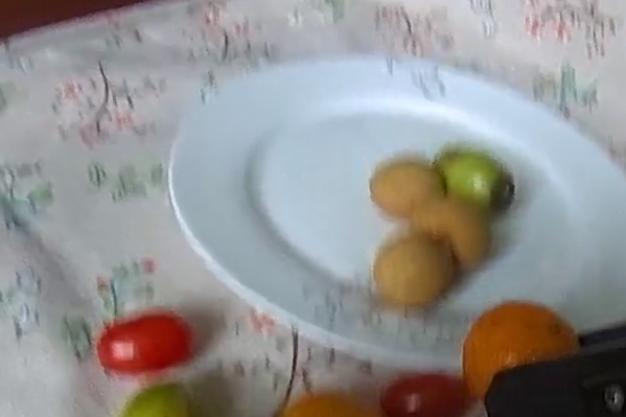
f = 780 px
Q: With columns numbered from the right edge, is the column shift that would bring the small brown fruit at <414, 270> to the centre negative or positive?
A: positive
Q: Facing the lens head-on, would the small brown fruit at <414, 270> be off to your left or right?
A: left
